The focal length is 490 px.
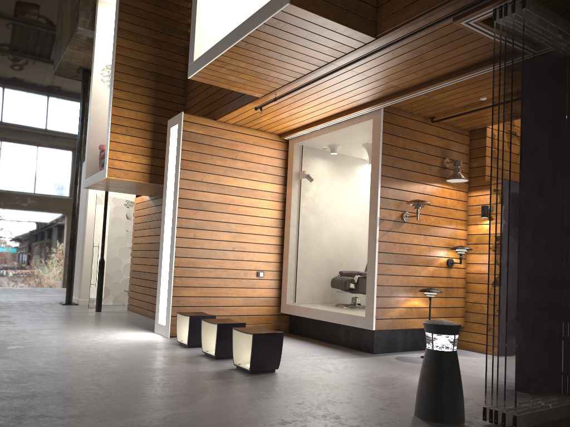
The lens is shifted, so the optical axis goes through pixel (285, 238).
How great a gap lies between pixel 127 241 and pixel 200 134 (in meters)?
4.81

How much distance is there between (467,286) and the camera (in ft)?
22.4

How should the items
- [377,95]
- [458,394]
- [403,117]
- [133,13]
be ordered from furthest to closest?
[133,13] > [403,117] > [377,95] > [458,394]

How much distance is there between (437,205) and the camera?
656cm

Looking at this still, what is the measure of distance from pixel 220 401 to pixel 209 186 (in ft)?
12.7

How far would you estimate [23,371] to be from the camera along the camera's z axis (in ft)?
14.2

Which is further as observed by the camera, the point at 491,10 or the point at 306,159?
the point at 306,159

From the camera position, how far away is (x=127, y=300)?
10.9 meters

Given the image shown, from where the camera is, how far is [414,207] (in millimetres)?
6042

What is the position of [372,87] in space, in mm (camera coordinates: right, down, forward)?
(974, -1675, 5479)

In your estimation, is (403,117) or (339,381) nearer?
(339,381)

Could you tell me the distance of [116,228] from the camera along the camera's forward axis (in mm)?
10493

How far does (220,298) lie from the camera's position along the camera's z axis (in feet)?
23.0

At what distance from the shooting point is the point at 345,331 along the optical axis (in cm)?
655

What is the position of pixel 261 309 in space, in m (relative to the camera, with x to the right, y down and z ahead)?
(-0.35, 1.07, 7.40)

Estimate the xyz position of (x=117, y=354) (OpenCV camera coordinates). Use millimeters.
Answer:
(-1791, 1248, 5260)

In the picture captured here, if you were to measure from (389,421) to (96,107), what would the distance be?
297 inches

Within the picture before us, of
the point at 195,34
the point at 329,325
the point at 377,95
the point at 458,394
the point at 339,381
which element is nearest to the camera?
the point at 458,394

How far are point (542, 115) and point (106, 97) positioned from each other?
293 inches

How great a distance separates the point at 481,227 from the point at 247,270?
333 cm

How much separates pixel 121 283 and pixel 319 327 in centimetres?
546

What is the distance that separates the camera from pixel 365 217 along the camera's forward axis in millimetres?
8365
